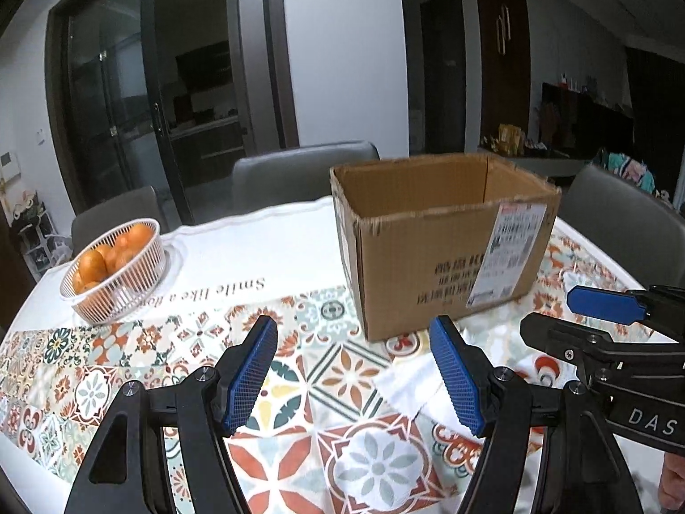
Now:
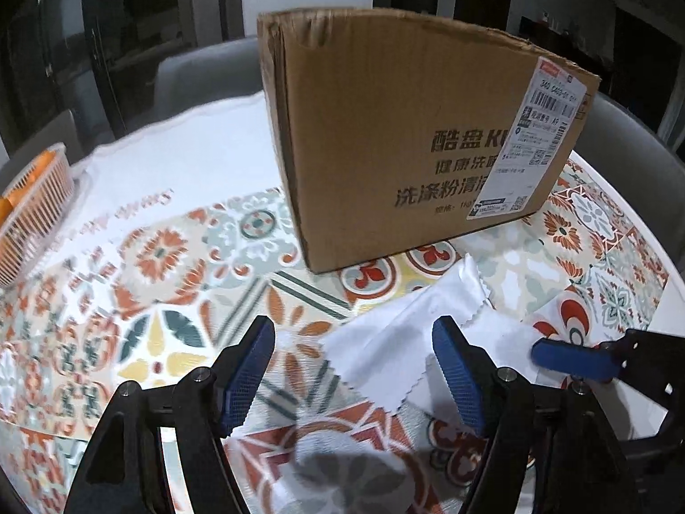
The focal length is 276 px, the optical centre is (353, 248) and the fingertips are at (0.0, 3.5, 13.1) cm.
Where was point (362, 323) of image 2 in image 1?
[398, 369]
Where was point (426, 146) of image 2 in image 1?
[432, 272]
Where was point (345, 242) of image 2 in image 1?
[388, 323]
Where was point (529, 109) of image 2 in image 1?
[498, 237]
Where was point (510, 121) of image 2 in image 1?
[484, 247]
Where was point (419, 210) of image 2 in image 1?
[432, 304]
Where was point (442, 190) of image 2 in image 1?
[445, 292]
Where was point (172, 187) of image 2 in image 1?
[263, 276]
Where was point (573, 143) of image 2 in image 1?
[545, 243]
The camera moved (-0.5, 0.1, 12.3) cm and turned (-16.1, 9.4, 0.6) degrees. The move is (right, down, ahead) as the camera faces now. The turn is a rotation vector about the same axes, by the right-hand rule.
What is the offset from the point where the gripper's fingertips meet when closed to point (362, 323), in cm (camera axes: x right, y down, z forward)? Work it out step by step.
In image 1: (398, 369)
Lens distortion: too large to triangulate
Estimated depth ≈ 15.2 cm
Right of the camera = (x − centre x) × depth ÷ focal length = (362 − 353) × 15.2 ÷ 276 = 0.5 cm
Down from the camera = (y − centre y) × depth ÷ focal length = (323 − 248) × 15.2 ÷ 276 = 4.1 cm
Offset = (right, down, depth) − fingertips = (0.5, 4.1, 15.2) − (0.0, 3.5, 13.1) = (0.5, 0.6, 2.1) cm
Would the fingertips close on that exact spot? no
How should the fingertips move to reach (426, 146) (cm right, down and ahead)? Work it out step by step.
In image 1: (432, 272)
Lens distortion: too large to triangulate
Estimated depth ≈ 12.4 cm
Right of the camera ≈ 3.5 cm
Down from the camera ≈ -5.0 cm
Offset = (right, down, depth) − fingertips = (3.5, -5.0, 12.4) − (0.0, 3.5, 13.1) = (3.5, -8.5, -0.7) cm
Would the fingertips close on that exact spot? no
